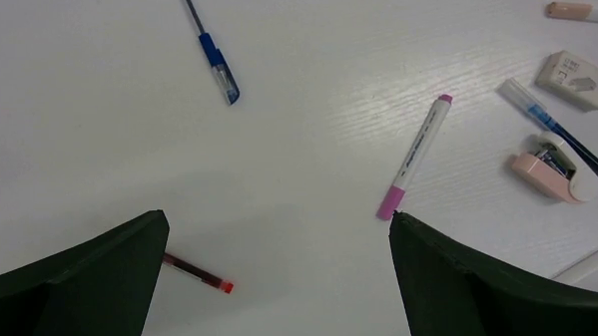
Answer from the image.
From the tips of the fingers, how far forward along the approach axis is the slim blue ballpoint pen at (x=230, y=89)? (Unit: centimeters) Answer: approx. 20 centimeters
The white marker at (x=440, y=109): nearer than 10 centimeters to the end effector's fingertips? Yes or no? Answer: no
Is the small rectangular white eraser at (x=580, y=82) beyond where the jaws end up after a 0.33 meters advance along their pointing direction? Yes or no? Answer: no
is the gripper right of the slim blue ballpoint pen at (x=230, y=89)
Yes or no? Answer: yes
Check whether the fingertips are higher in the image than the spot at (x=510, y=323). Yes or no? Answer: yes
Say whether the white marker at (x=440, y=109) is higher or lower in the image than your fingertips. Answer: higher
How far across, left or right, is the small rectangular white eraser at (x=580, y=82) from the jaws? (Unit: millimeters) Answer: right: 256 millimeters
